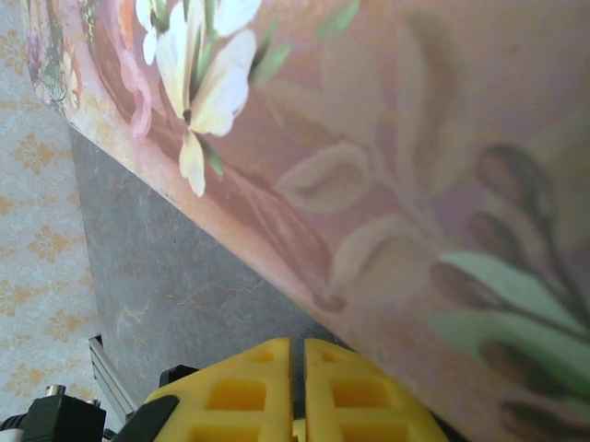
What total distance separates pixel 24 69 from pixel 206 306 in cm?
51.2

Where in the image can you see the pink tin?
(415,184)

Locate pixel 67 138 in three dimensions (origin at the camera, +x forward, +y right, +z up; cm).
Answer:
(57.1, -36.9, 12.7)

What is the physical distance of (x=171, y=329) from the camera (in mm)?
316

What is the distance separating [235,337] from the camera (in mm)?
231

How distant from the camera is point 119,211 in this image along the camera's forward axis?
1.225 feet

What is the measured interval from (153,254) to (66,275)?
0.388 m

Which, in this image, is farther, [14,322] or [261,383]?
[14,322]

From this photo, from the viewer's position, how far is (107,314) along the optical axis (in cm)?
49.8

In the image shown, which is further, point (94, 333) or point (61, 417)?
point (94, 333)

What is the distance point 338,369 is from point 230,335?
0.179 m

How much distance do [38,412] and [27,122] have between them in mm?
591

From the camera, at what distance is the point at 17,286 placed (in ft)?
1.826

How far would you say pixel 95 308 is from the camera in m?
0.637

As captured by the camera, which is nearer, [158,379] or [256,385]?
[256,385]

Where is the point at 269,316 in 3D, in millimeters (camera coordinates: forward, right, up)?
(198, -16, -54)

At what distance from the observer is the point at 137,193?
32.4 cm

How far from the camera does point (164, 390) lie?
0.212 feet
